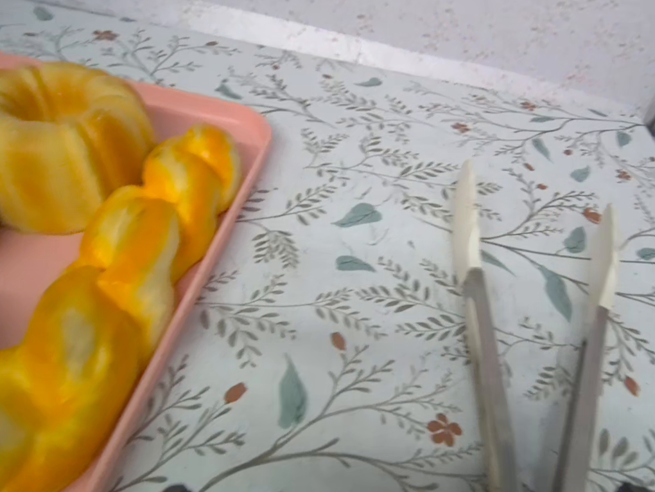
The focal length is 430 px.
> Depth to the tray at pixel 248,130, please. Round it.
32 cm
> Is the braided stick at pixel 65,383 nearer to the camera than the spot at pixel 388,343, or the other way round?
the braided stick at pixel 65,383
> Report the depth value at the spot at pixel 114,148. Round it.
24 cm
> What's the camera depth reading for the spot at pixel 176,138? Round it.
26 cm
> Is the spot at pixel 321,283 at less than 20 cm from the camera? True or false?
false
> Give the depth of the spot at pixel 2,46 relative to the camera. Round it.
38 cm
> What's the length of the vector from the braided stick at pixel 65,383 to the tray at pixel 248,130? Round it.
20 cm
